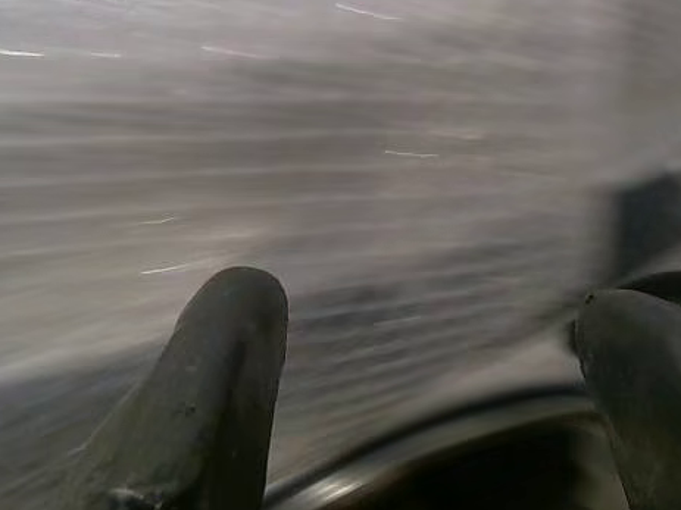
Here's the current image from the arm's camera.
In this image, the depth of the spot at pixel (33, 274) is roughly 14 cm.
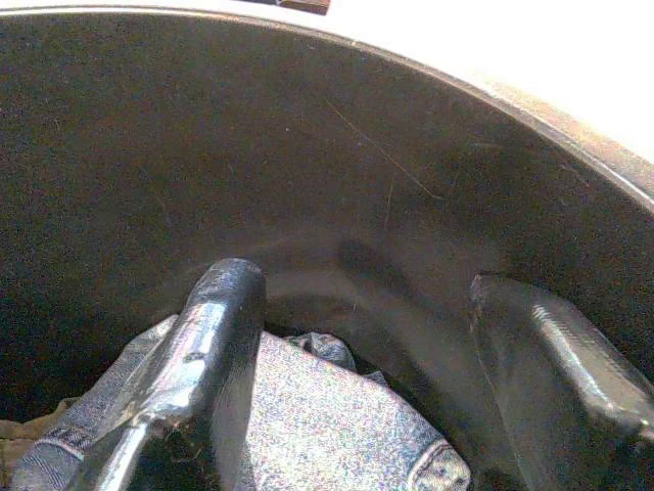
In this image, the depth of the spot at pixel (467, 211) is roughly 12 cm.
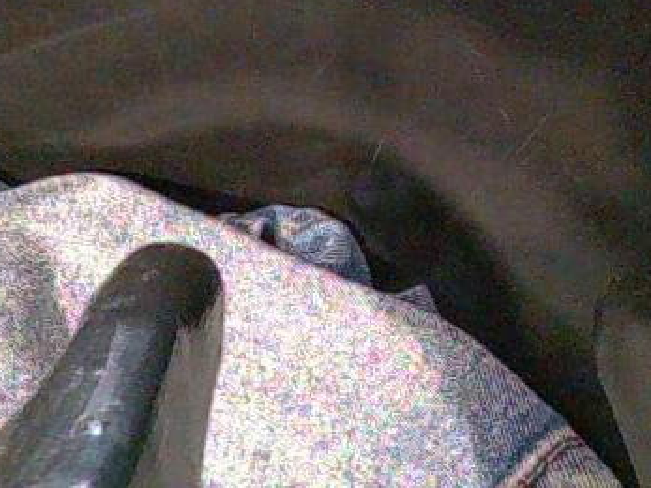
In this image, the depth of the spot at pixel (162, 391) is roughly 7 cm.
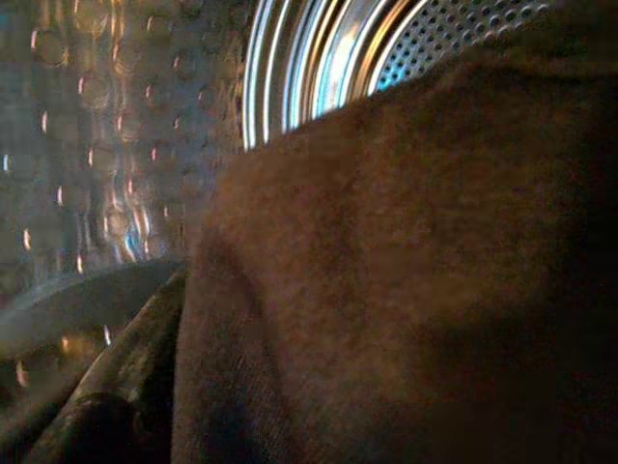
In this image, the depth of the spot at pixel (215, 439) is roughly 6 cm.
